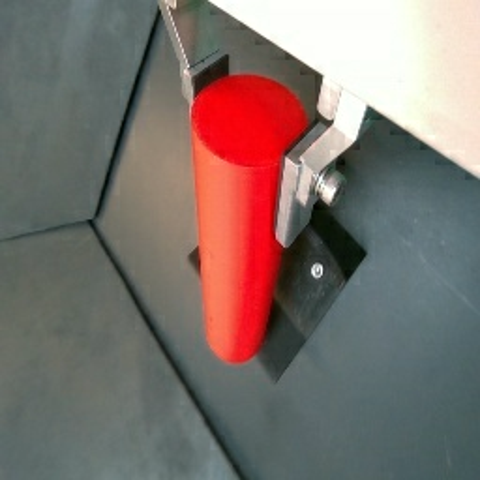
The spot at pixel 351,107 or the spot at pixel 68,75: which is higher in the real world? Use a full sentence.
Of the spot at pixel 351,107 and the spot at pixel 68,75, the spot at pixel 351,107 is higher.

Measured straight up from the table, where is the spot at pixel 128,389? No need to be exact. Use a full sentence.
Relative to the table, the height of the spot at pixel 128,389 is 2 inches.

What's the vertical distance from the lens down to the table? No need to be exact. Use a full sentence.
The lens's height over the table is 10 inches.

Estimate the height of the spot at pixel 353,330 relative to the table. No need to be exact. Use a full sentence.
The spot at pixel 353,330 is 0 inches above the table.

